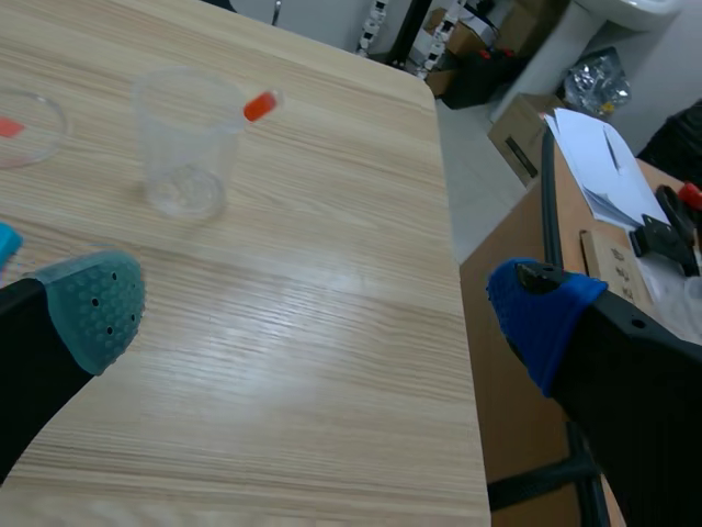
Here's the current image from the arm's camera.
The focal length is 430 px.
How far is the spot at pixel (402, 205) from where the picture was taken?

44.9 centimetres.

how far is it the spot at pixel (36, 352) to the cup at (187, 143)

23.4 centimetres.

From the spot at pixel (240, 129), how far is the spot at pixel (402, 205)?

20.1 centimetres.

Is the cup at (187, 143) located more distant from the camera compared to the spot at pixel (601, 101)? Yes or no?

No.

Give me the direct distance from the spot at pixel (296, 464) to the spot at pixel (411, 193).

29.7 centimetres.

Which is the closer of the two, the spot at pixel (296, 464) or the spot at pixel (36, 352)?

The spot at pixel (36, 352).

